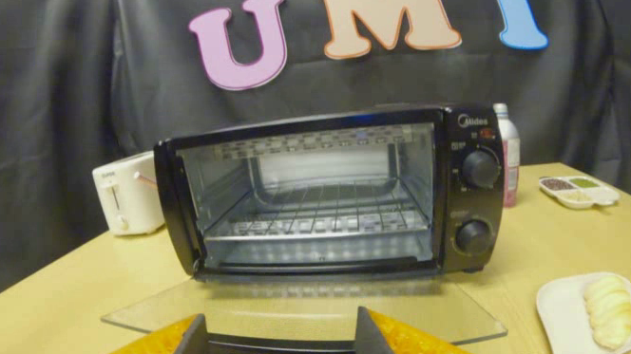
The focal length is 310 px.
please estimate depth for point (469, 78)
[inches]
26.2

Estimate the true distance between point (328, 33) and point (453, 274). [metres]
0.668

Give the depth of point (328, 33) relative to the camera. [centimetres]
69.9

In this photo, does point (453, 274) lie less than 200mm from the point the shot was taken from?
no

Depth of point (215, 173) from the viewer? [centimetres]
37.6

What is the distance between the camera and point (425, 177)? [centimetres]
31.2

